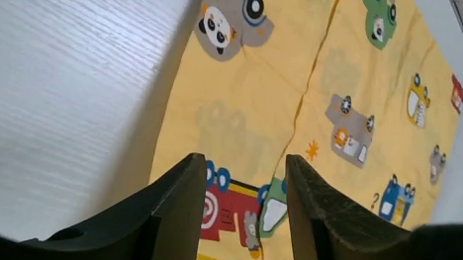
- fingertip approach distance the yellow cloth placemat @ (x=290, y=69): 145 mm
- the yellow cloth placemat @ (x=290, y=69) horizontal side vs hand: right
